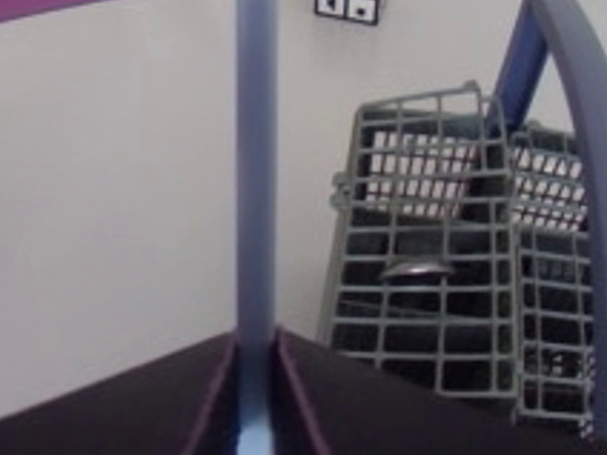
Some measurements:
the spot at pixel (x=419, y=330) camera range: 24.1 centimetres.
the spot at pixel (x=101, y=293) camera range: 38.4 centimetres.
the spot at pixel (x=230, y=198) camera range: 43.6 centimetres.
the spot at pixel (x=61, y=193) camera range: 43.3 centimetres.
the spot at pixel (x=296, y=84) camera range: 51.6 centimetres.
